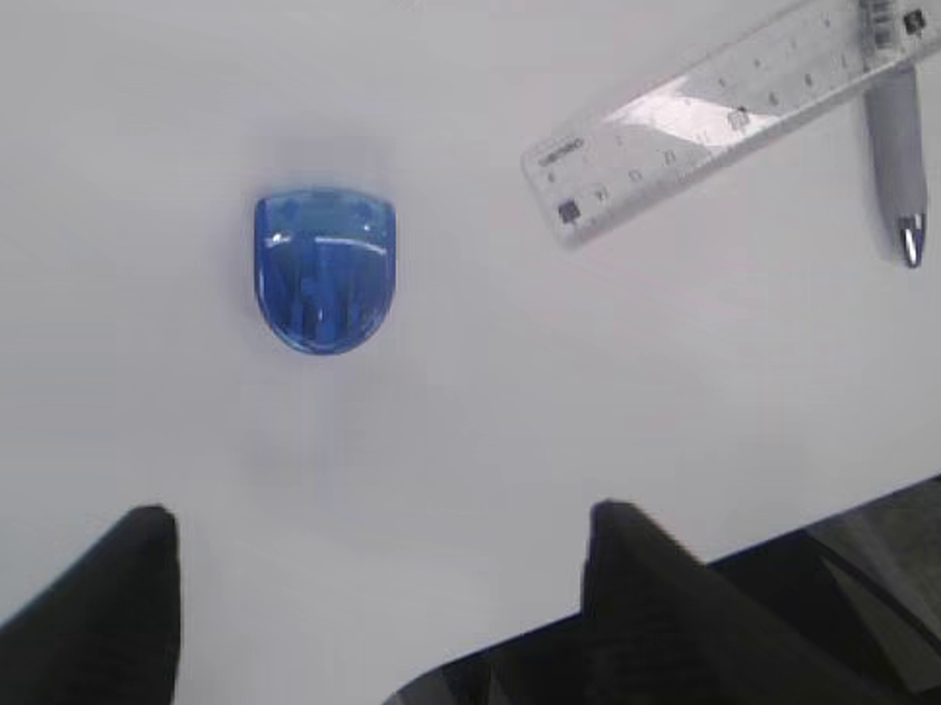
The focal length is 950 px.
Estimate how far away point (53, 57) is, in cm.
23.9
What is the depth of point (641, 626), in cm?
9.8
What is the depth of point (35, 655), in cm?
8.3
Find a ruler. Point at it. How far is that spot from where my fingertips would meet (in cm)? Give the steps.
Where the fingertips would meet: pixel (384, 573), depth ≈ 12.0 cm
Ruler: pixel (612, 164), depth ≈ 26.0 cm
Forward = object depth - fingertip depth = 26.0 - 12.0 = 14.0 cm
Right of the fingertips ≈ 6.5 cm
Down from the fingertips ≈ -7.4 cm
Total distance = √(forward² + right² + down²) = √(14.0² + 6.5² + (-7.4)²) = 17.1 cm
